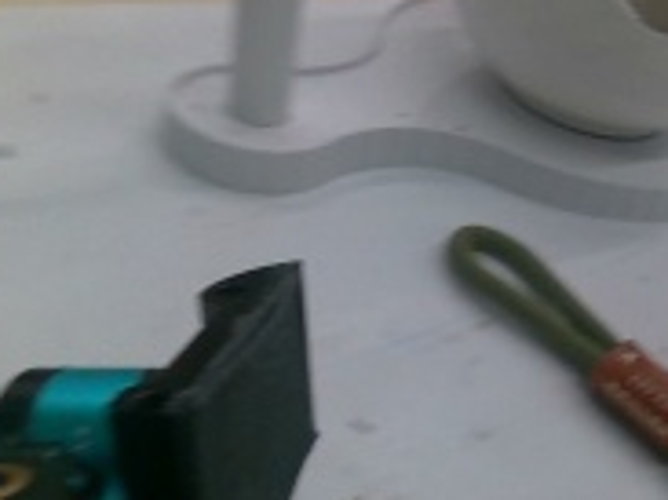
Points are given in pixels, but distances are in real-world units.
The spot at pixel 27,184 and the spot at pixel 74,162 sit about 0.017 m from each other.
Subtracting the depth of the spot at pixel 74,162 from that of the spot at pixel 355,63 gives 0.056 m.
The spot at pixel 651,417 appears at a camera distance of 0.196 m.
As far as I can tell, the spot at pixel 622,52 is 0.256 m from the camera.
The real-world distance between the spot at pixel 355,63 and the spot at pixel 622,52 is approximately 0.106 m.
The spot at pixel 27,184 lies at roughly 0.250 m from the camera.
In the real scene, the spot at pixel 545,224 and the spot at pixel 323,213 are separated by 0.079 m, point to point.
